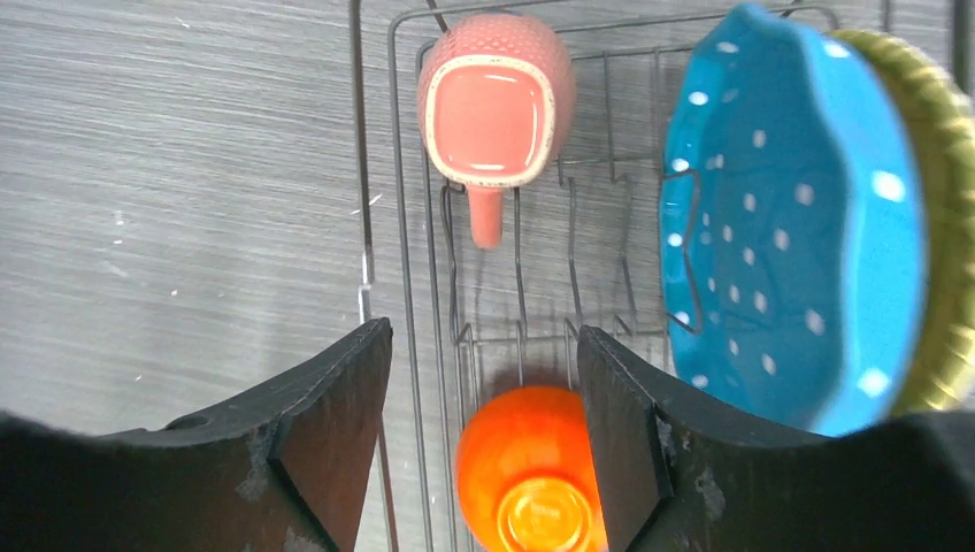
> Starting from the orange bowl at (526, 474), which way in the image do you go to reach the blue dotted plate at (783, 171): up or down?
Up.
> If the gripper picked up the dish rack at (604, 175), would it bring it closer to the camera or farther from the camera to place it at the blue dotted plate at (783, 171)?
Closer.
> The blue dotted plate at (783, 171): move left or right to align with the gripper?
Left.
